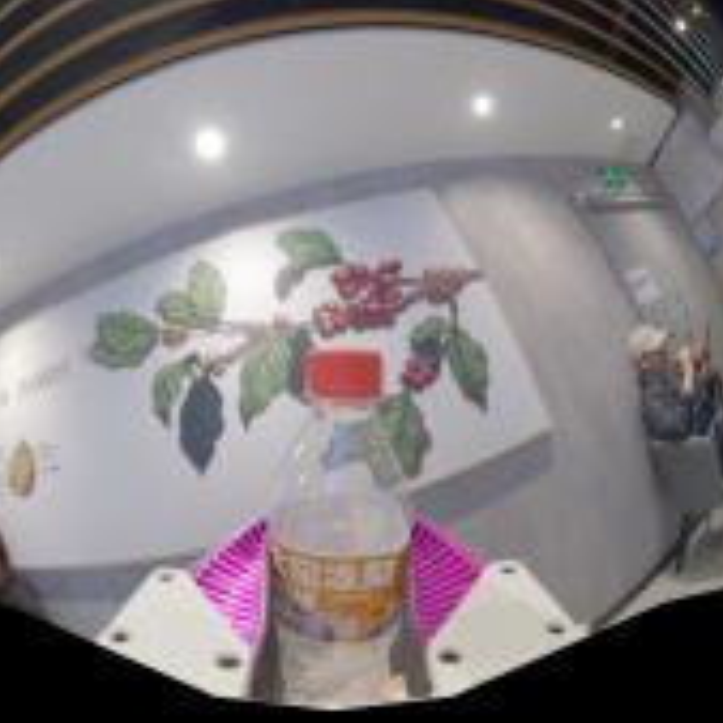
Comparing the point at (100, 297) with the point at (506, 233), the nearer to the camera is the point at (100, 297).
